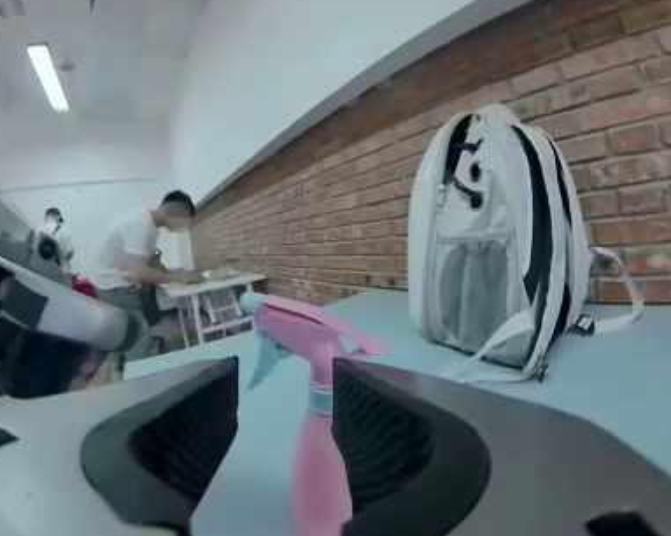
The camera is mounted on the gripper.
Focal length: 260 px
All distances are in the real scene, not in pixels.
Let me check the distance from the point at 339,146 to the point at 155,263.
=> 1.24 m.
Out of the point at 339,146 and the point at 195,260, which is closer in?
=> The point at 339,146.
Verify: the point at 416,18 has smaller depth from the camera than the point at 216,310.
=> Yes.
